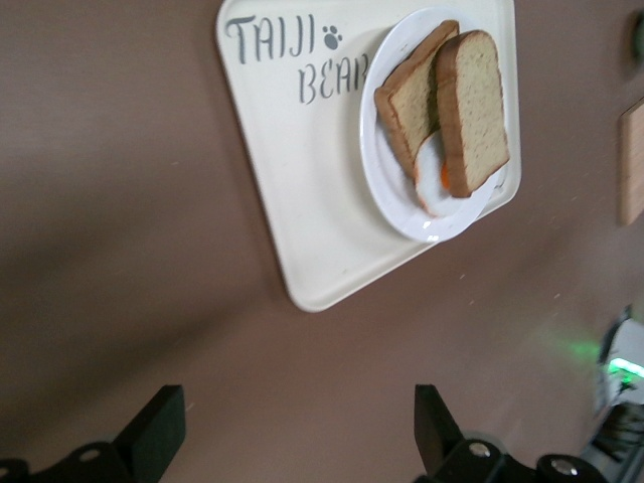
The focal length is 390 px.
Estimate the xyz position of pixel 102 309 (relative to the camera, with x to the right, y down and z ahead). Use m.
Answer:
(-0.151, 0.043, 0.263)

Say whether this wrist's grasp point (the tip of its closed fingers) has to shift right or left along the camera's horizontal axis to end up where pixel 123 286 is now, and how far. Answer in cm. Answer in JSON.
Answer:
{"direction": "left", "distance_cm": 13.0}

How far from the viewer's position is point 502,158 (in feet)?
1.346

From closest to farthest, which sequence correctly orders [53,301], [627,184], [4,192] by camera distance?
[4,192]
[53,301]
[627,184]

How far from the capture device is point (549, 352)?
70.5 cm

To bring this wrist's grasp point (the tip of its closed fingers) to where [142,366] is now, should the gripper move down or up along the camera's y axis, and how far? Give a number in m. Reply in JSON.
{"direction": "down", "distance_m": 0.026}

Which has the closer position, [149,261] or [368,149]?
[149,261]

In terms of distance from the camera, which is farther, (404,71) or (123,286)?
(404,71)

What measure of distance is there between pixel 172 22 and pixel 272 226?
161 mm

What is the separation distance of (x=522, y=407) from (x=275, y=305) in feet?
1.834

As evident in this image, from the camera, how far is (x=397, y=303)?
43.8cm

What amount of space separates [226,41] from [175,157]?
0.094 meters

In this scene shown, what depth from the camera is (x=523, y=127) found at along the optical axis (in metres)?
0.536

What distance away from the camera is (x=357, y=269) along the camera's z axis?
0.393 m

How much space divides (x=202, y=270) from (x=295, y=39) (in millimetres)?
200

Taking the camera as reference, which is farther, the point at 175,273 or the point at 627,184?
the point at 627,184

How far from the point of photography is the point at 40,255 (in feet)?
0.782

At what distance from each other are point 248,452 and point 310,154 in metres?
0.273

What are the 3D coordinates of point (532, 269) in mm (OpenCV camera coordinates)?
(329, 37, 615)

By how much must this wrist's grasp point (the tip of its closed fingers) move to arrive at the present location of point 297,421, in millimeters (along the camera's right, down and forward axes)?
(-17, 109, 215)

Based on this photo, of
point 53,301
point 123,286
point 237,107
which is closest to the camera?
point 53,301

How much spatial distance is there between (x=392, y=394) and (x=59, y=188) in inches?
15.22

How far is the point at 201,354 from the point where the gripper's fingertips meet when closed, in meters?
0.173

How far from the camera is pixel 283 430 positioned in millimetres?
370

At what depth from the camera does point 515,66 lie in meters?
0.495

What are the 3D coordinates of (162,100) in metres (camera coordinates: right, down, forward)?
(-0.111, -0.100, 0.265)

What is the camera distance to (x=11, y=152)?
0.732 ft
